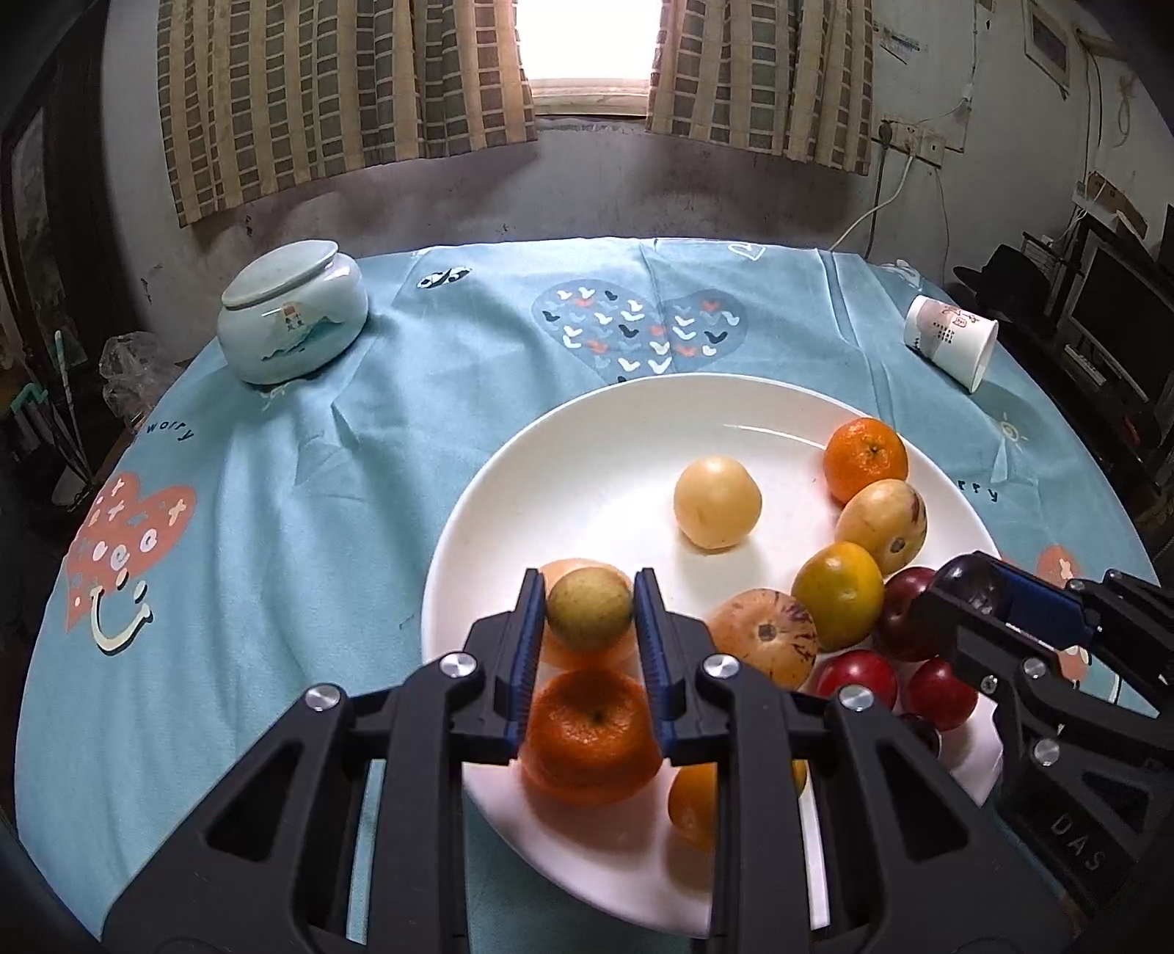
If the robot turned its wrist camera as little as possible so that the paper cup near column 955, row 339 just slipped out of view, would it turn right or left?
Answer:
Left.
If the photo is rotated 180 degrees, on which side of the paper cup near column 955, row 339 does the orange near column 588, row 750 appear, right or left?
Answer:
Right.
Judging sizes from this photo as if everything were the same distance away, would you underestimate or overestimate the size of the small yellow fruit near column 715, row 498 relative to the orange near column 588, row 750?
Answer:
Underestimate.
